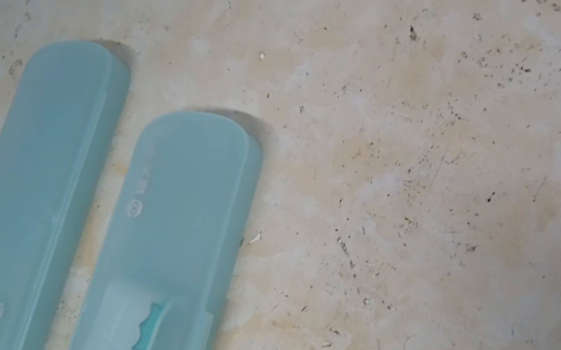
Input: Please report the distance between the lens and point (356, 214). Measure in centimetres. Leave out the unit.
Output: 23.0
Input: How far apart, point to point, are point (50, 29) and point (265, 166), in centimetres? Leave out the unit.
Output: 21.6
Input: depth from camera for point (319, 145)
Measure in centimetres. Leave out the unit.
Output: 25.3
